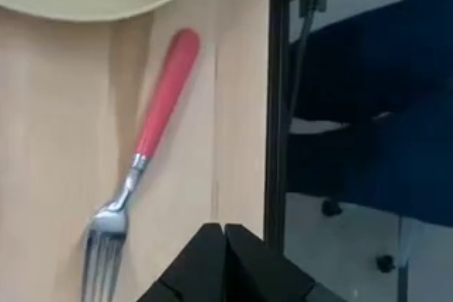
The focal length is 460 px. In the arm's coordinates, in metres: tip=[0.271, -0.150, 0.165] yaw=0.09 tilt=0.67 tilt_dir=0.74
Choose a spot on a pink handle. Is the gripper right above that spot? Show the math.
Pink handle: at (183, 45)
Spot straight below the gripper: (38, 211)
Offset right in the image ≈ 0.092 m
Offset up in the image ≈ 0.110 m
Image right, in the arm's axes = (cos(yaw), sin(yaw)) = (cos(0.09), sin(0.09)) = (0.996, 0.090)
Image up, in the arm's axes = (-sin(yaw), cos(yaw)) = (-0.090, 0.996)
Move = offset right × image right + offset up × image up = 0.092 × (0.996, 0.090) + 0.110 × (-0.090, 0.996) = (0.082, 0.118) m
New position = tip + move = (0.271, -0.150) + (0.082, 0.118) = (0.353, -0.032) m
Length of the move = √(0.082² + 0.118²) = 0.144 m
Lined up (within 0.02 m)? 0.144 ≥ 0.02, so no
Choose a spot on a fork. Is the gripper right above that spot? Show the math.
Fork: at (106, 229)
Spot straight below the gripper: (38, 211)
Offset right in the image ≈ 0.042 m
Offset up in the image ≈ -0.013 m
Image right, in the arm's axes = (cos(yaw), sin(yaw)) = (cos(0.09), sin(0.09)) = (0.996, 0.090)
Image up, in the arm's axes = (-sin(yaw), cos(yaw)) = (-0.090, 0.996)
Move = offset right × image right + offset up × image up = 0.042 × (0.996, 0.090) + (-0.013) × (-0.090, 0.996) = (0.043, -0.009) m
New position = tip + move = (0.271, -0.150) + (0.043, -0.009) = (0.314, -0.159) m
Length of the move = √(0.043² + (-0.009)²) = 0.044 m
Lined up (within 0.02 m)? 0.044 ≥ 0.02, so no
